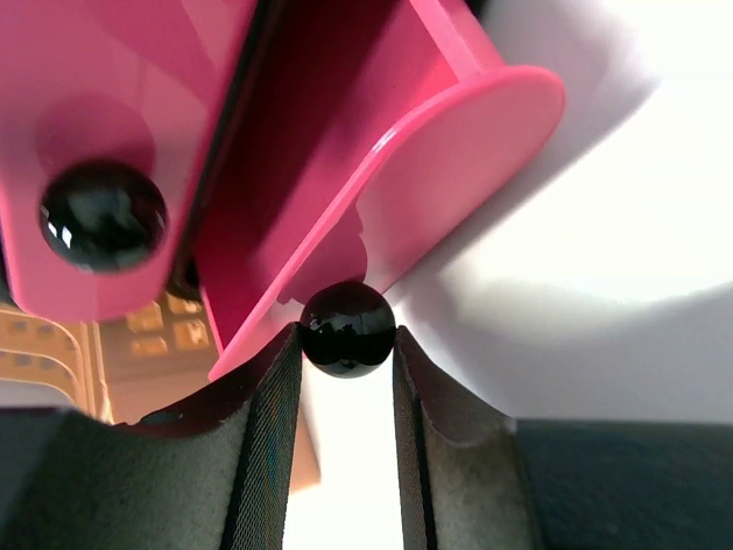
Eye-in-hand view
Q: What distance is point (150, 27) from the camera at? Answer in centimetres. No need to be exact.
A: roughly 10 centimetres
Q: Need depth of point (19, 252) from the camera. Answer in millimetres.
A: roughly 146 millimetres
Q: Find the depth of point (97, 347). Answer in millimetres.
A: roughly 210 millimetres
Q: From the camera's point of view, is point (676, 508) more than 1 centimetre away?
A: yes
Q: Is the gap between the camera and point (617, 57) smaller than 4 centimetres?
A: no
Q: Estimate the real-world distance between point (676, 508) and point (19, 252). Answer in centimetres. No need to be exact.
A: roughly 18 centimetres
